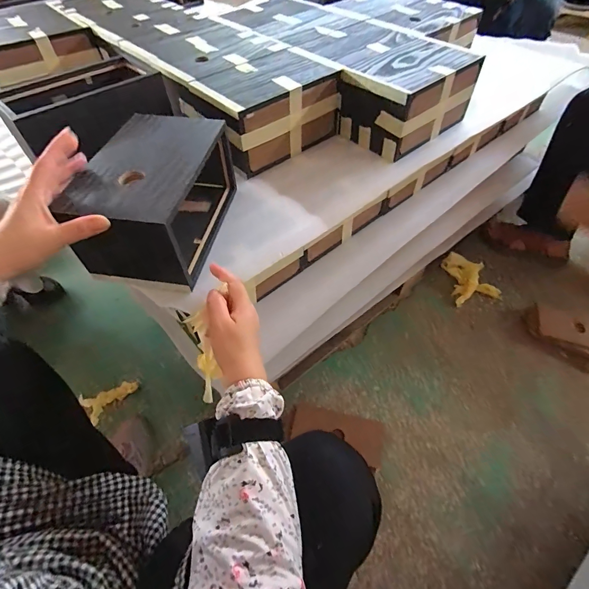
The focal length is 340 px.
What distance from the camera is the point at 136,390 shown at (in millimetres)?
844

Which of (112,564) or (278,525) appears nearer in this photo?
(278,525)

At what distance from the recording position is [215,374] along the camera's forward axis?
442 mm

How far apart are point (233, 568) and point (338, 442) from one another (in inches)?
7.31

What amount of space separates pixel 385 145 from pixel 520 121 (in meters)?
0.576

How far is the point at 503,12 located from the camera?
1.357m

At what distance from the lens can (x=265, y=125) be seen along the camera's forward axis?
21.08 inches

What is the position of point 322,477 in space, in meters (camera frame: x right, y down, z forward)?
(0.033, 0.218, 0.409)

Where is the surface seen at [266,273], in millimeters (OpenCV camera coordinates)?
(-43, -32, 533)

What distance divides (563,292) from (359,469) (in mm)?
981

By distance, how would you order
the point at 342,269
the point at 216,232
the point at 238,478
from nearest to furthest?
the point at 238,478 < the point at 216,232 < the point at 342,269

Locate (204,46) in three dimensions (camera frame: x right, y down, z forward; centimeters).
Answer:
(-17.1, -46.8, 65.0)

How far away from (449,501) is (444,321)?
0.434 metres

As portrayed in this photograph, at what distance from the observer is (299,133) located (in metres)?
0.599

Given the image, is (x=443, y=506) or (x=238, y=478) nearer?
(x=238, y=478)

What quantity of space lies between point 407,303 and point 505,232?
42.9 cm

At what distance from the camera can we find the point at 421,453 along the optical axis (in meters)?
0.757

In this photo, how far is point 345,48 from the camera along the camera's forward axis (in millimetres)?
633

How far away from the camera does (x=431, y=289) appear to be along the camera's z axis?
40.47 inches

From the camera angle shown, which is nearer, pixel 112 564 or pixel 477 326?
pixel 112 564

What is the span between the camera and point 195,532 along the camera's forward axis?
0.307m

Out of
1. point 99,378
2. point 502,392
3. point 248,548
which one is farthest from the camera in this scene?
point 99,378

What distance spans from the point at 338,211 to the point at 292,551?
16.39 inches
